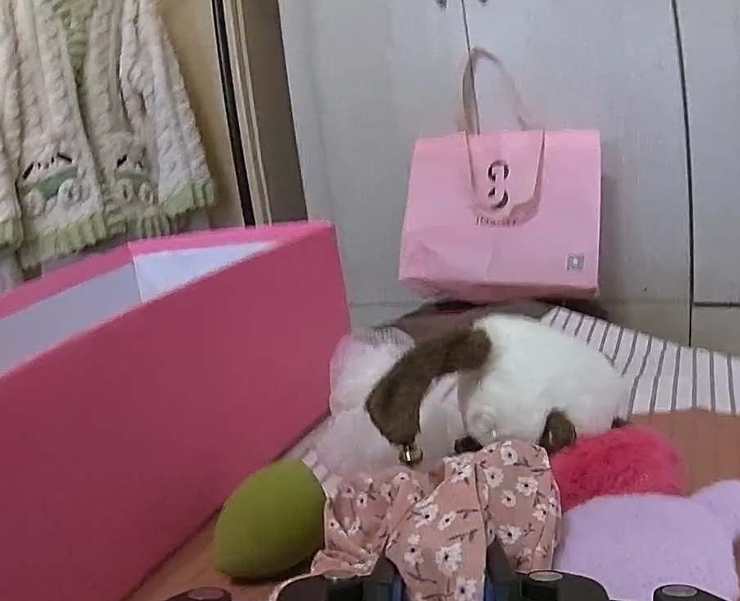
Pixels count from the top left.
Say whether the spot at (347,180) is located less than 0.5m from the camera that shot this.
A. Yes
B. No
B
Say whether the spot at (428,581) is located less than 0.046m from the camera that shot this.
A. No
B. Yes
A
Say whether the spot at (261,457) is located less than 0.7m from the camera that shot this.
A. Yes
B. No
A
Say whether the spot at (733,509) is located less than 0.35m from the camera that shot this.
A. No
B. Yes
B
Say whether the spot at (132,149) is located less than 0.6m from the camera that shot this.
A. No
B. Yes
A
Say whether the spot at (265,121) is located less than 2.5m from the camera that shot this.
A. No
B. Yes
B
